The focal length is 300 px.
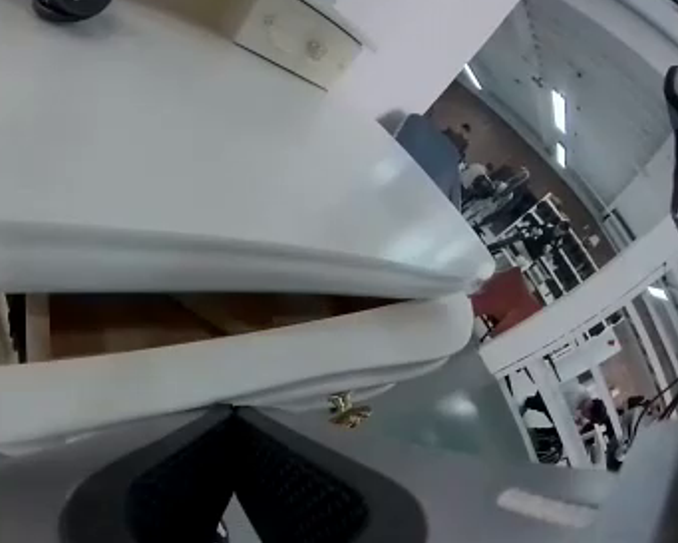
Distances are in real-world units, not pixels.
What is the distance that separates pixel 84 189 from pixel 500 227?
5.017 m

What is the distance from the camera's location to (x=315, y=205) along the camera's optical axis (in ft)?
0.461

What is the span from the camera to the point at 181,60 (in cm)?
14.8

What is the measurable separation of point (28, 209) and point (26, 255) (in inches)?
0.43

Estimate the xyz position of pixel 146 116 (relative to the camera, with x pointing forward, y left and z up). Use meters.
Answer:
(0.100, 0.077, 0.068)

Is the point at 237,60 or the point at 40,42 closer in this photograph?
the point at 40,42

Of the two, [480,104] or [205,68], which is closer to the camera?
[205,68]

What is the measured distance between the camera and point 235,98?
0.159m

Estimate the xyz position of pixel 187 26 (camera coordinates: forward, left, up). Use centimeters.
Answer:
(22.2, 13.0, 24.9)

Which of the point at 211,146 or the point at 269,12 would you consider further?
the point at 269,12

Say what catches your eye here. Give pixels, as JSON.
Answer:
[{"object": "brass knob", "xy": [344, 408]}]

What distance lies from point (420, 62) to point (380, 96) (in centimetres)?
12.9

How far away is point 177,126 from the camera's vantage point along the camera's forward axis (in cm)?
10.9

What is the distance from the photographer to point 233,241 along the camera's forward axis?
0.275 feet

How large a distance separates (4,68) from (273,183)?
13.6 cm

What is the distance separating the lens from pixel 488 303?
10.723 feet

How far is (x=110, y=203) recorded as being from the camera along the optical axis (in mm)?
59

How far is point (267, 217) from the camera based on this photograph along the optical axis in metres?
0.112
